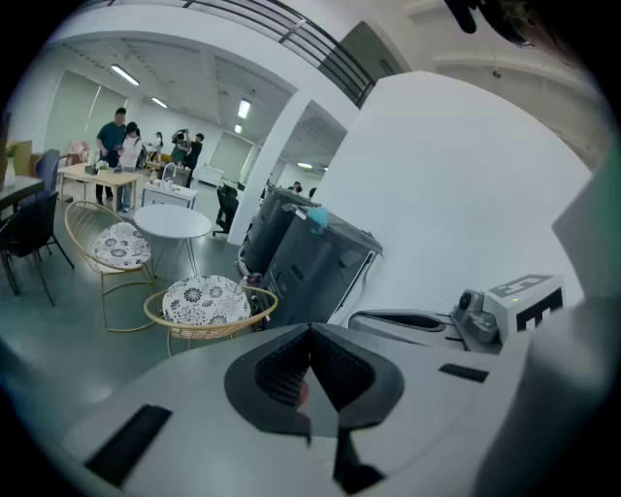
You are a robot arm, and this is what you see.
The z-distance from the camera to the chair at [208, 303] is 62 centimeters.
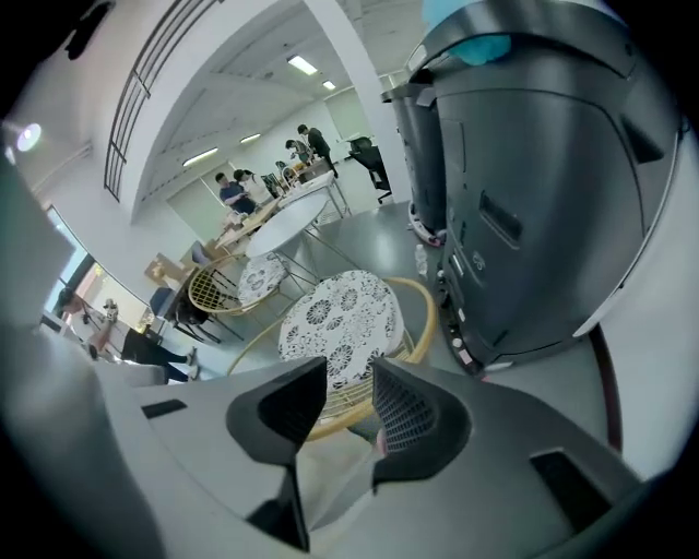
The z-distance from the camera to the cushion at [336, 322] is 53 centimeters.
